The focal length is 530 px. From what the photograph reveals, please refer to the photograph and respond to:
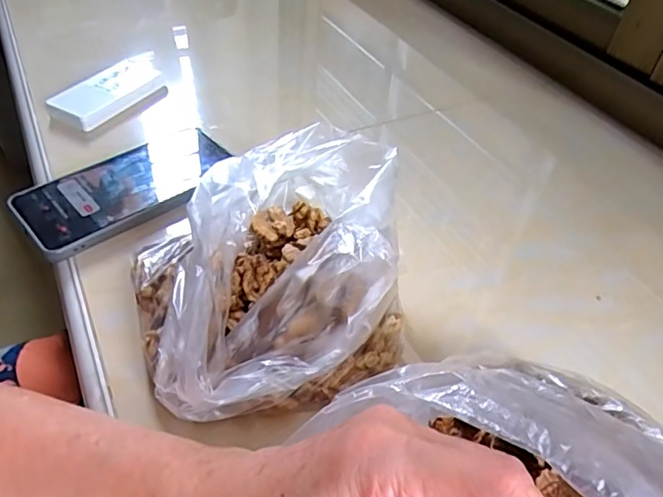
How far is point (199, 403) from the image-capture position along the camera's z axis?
240 mm

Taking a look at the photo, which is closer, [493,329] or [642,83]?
[493,329]

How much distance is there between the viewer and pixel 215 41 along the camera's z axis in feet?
4.24

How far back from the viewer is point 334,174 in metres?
0.35

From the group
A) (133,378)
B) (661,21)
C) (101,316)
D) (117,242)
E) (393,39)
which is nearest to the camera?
(133,378)

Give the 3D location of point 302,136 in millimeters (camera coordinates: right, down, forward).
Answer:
(-18, -68, 320)

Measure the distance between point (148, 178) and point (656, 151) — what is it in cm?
49.2

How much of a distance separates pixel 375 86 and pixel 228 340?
2.872 feet

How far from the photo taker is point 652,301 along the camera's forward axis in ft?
1.22

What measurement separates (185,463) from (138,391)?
97 millimetres

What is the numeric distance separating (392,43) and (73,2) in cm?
52.8

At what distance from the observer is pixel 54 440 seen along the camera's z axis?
9.15 inches

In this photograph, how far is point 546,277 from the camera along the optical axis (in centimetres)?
38.5

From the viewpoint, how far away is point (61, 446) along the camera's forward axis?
22.9 centimetres

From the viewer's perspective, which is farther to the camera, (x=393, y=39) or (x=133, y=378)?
(x=393, y=39)

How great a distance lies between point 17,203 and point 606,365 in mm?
417

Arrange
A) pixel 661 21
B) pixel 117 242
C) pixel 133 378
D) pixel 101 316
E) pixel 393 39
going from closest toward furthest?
pixel 133 378 → pixel 101 316 → pixel 117 242 → pixel 661 21 → pixel 393 39

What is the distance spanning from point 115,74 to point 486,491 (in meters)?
0.48

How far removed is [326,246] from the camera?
0.28 m

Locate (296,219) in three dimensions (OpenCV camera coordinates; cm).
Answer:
(-2.4, -2.0, 35.7)

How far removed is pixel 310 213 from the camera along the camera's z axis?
13.86 inches

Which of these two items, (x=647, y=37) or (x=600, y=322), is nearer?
(x=600, y=322)

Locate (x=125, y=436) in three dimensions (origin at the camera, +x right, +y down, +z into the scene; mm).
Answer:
(-90, 83, 230)
